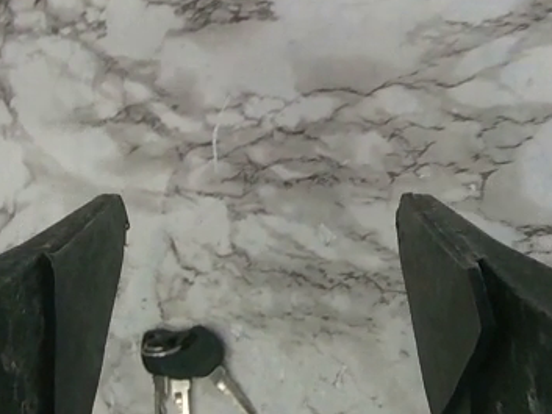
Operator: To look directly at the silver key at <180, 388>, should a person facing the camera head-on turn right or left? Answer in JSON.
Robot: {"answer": "right"}
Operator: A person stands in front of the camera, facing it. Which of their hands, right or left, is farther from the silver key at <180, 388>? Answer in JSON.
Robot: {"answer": "left"}
